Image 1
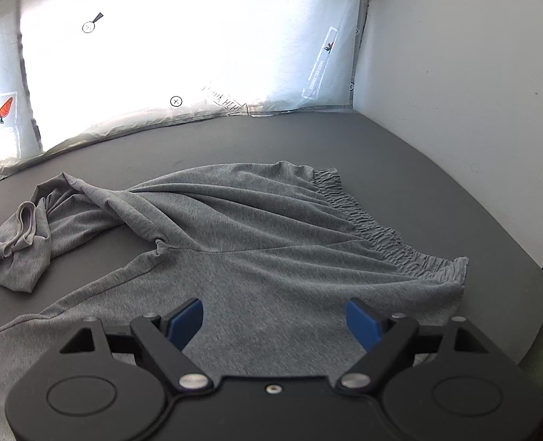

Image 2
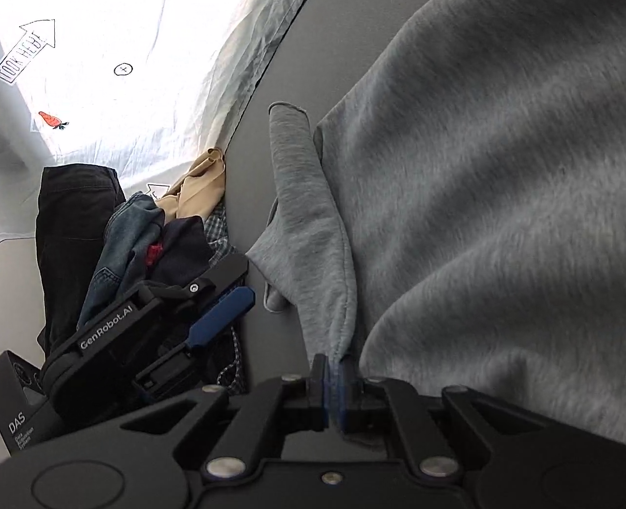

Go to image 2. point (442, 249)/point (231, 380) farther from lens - point (231, 380)
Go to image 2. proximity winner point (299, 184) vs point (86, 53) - point (299, 184)
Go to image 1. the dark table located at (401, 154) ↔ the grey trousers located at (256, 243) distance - 44.2 cm
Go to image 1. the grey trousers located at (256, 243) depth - 33.6 cm
